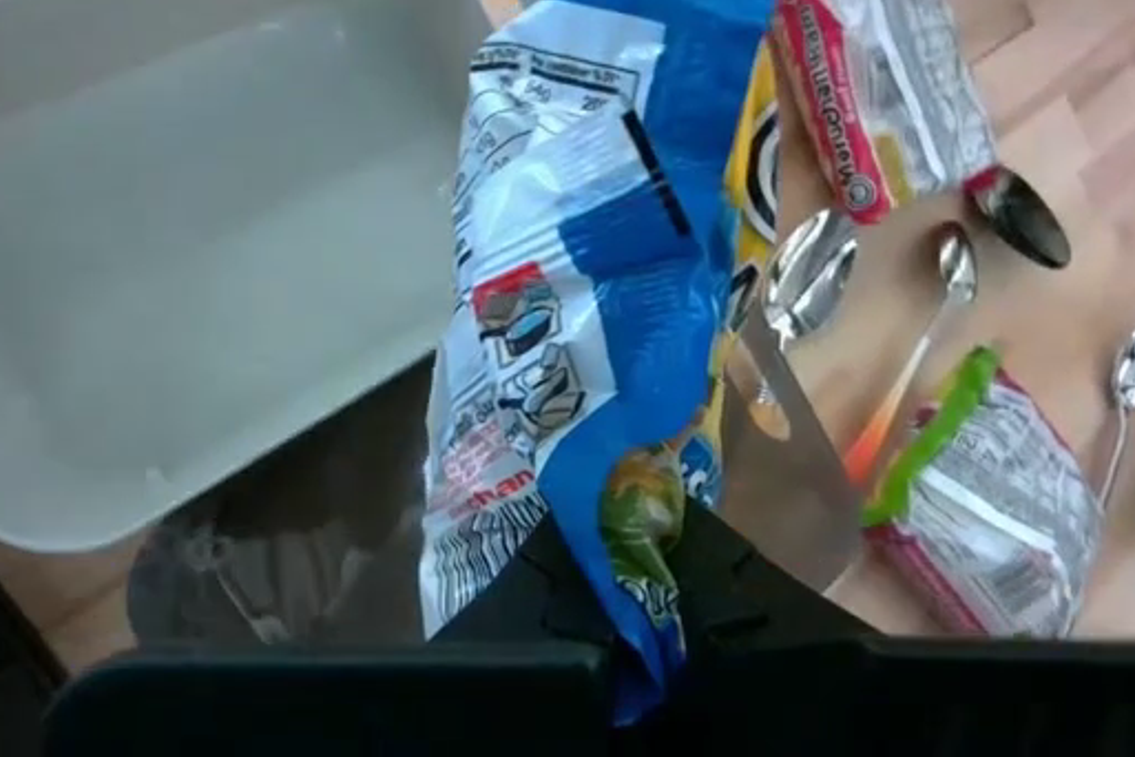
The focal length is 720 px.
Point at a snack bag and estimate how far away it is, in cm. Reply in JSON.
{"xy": [985, 510], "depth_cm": 31.8}
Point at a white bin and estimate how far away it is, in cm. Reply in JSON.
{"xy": [144, 144], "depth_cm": 24.5}
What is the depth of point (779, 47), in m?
0.334
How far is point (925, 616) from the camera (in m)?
0.356
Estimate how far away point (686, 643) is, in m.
0.065
